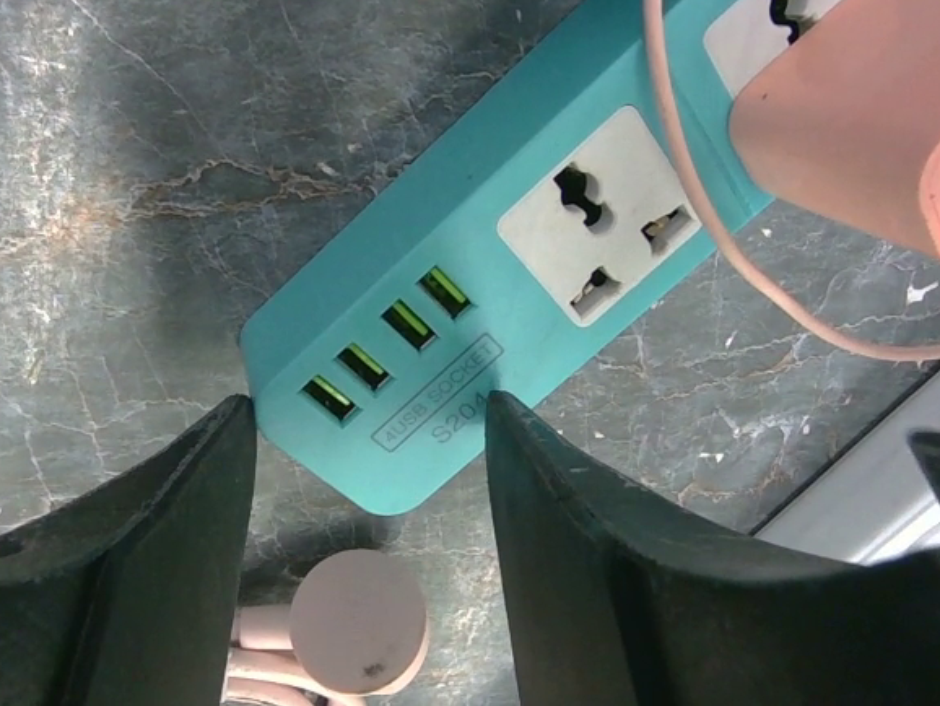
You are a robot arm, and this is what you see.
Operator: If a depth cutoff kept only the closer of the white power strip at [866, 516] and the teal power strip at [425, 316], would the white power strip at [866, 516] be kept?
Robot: no
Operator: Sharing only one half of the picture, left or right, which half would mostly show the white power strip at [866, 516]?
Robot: right
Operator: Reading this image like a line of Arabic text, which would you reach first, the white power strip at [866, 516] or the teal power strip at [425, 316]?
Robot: the white power strip
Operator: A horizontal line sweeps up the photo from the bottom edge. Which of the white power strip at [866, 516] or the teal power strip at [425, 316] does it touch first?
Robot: the white power strip
